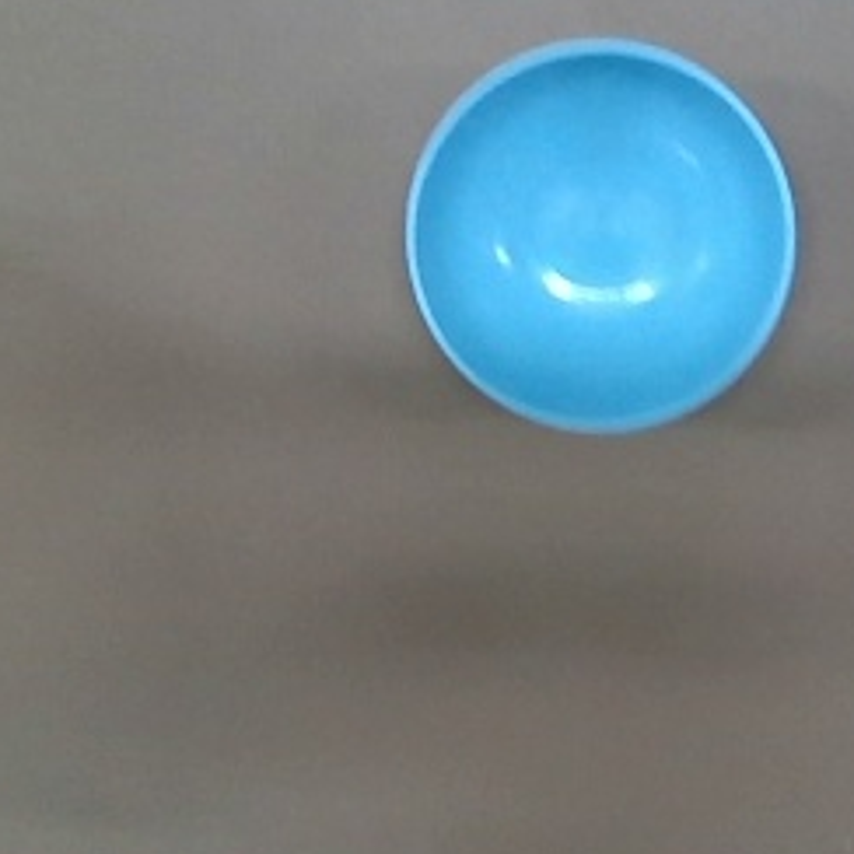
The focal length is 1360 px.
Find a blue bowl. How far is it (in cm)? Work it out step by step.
Position in the image: (596, 204)
Edges: (600, 40), (600, 432)
Size in the image = 432 − 40 = 392 px
True size ≈ 13.7 cm
Distance from the camera = focal length × true size ÷ size in the image = 1360 × 13.7 ÷ 392 = 47.5 cm
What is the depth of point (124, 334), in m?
0.537
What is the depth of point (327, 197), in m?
0.520
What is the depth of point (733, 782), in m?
0.577
